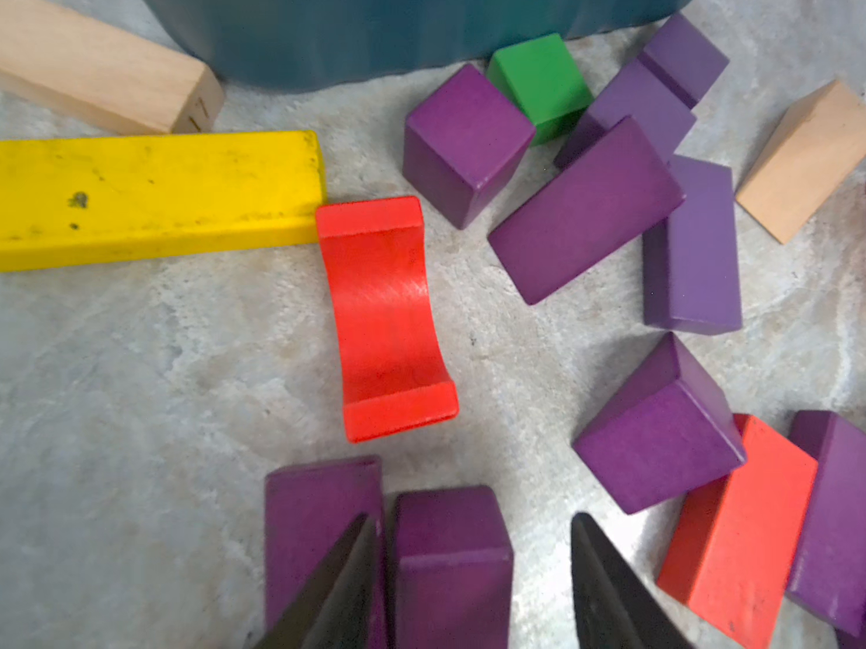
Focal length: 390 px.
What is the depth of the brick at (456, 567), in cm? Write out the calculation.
Actual size ≈ 2.9 cm
Endpoints: (394, 567), (513, 567)
Apparent size = 513 - 394 = 119 px
Distance from the camera = focal length * actual size / apparent size = 390 * 2.9 / 119 = 9.5 cm
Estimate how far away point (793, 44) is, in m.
0.19
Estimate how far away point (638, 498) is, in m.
0.12
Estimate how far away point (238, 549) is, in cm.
10.6
